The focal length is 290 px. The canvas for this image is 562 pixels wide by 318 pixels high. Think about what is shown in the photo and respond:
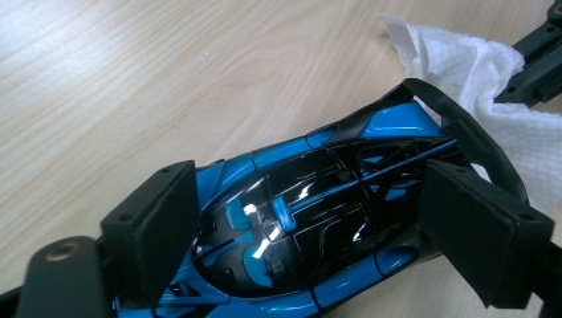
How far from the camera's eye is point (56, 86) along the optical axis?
15.6cm

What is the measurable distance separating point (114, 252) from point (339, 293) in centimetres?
6.9

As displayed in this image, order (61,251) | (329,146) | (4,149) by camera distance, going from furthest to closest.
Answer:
(4,149) → (329,146) → (61,251)

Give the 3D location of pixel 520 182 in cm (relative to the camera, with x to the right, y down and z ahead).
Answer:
(8.0, 0.8, 9.5)

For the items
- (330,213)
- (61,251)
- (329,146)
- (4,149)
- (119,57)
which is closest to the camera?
(61,251)

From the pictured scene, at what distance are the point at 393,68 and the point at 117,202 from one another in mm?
168

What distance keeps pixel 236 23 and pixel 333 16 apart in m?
0.067

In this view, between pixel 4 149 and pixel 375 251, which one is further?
pixel 4 149

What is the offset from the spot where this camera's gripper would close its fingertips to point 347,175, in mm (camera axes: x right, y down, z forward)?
(12, -2, -20)

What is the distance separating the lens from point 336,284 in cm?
9.6

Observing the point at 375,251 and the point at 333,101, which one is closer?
the point at 375,251

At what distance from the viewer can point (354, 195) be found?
0.090m

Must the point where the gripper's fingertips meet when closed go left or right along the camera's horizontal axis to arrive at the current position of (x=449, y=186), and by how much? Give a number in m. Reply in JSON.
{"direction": "right", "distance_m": 0.036}

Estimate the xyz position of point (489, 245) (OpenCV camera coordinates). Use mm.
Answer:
(47, 20, 65)

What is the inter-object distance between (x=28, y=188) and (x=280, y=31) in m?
0.160

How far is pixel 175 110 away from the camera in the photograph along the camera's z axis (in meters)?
0.153

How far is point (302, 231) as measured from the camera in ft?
0.281

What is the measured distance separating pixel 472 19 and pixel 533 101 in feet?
0.336

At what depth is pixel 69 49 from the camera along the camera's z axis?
0.169m

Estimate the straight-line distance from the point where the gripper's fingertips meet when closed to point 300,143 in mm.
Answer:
14

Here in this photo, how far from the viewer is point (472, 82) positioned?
139 millimetres

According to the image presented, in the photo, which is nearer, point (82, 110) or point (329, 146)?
point (329, 146)

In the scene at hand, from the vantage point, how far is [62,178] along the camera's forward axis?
0.131 metres

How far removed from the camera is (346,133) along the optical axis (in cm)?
11.9

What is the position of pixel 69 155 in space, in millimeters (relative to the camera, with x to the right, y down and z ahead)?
(-101, -2, 136)

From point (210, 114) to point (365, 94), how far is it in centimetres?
8.8

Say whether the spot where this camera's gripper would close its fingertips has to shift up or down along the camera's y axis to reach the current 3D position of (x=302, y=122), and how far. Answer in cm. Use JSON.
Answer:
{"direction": "up", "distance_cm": 2.7}
